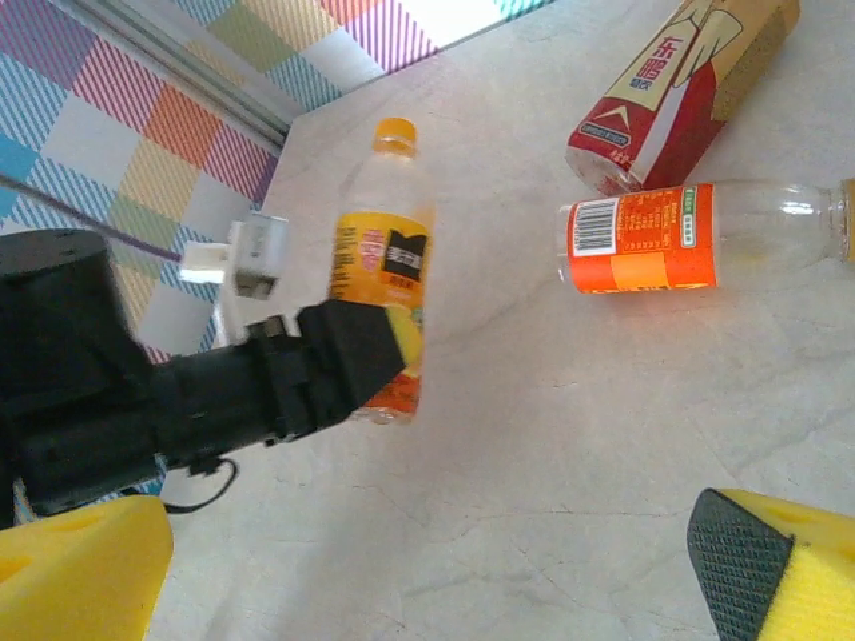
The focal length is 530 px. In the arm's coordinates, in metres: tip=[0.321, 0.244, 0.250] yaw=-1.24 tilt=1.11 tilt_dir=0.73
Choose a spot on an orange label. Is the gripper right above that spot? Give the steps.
Orange label: at (633, 241)
Where the gripper would land: (729, 577)
Gap right in the picture: about 0.008 m, after correcting for the viewing angle (in raw pixels, the point is left of the landing spot)
Gap up in the picture: about 0.165 m
Picture right, in the arm's axes = (cos(yaw), sin(yaw)) = (cos(-1.24), sin(-1.24)) = (0.325, -0.946)
Picture up, in the arm's axes = (-sin(yaw), cos(yaw)) = (0.946, 0.325)
Move = gap right * picture right + gap up * picture up = 0.008 * (0.325, -0.946) + 0.165 * (0.946, 0.325) = (0.159, 0.046) m
New position = tip + move = (0.321, 0.244) + (0.159, 0.046) = (0.480, 0.290) m
Length of the move = sqrt(0.159^2 + 0.046^2) = 0.166 m
Lined up (within 0.02 m)? 0.166 >= 0.02, so no
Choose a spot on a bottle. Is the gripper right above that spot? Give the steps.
Bottle: at (381, 254)
Where the gripper would land: (729, 577)
Gap right in the picture: about -0.111 m
Gap up in the picture: about 0.168 m
Picture right, in the arm's axes = (cos(yaw), sin(yaw)) = (cos(-1.24), sin(-1.24)) = (0.325, -0.946)
Picture up, in the arm's axes = (-sin(yaw), cos(yaw)) = (0.946, 0.325)
Move = gap right * picture right + gap up * picture up = -0.111 * (0.325, -0.946) + 0.168 * (0.946, 0.325) = (0.123, 0.160) m
New position = tip + move = (0.321, 0.244) + (0.123, 0.160) = (0.444, 0.404) m
Length of the move = sqrt(0.123^2 + 0.160^2) = 0.202 m
Lined up (within 0.02 m)? 0.202 >= 0.02, so no
